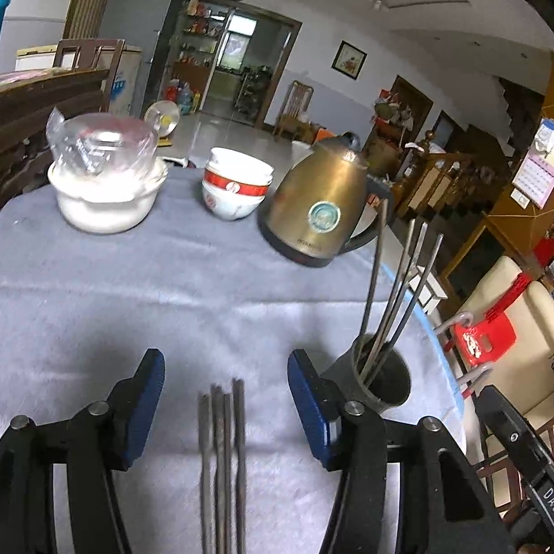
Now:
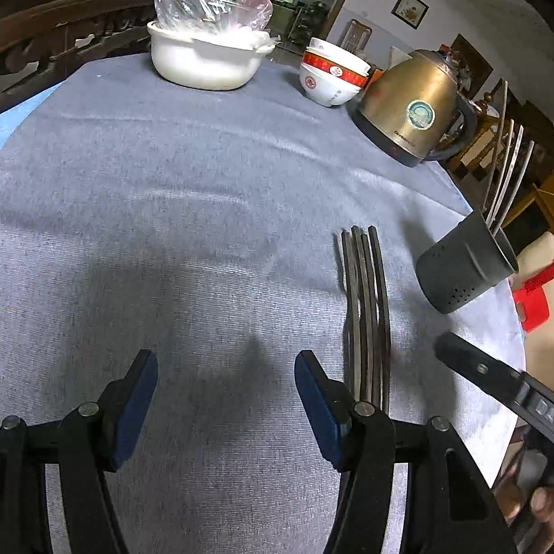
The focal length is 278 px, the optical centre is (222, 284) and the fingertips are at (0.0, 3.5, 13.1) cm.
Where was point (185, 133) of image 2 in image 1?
[75, 303]
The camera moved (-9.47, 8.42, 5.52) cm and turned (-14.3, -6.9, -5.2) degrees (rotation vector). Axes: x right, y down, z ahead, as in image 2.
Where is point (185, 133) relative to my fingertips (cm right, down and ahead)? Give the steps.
In image 1: (75, 303)
Lens distortion: too large to triangulate
Depth ≈ 24.5 cm
Right of the camera ≈ -3.7 cm
Down from the camera ≈ -15.0 cm
Offset = (right, down, depth) - fingertips = (-3.7, -15.0, 24.5) - (0.0, 3.5, 13.1) = (-3.7, -18.5, 11.4) cm
Would closing now pinch that exact spot? no
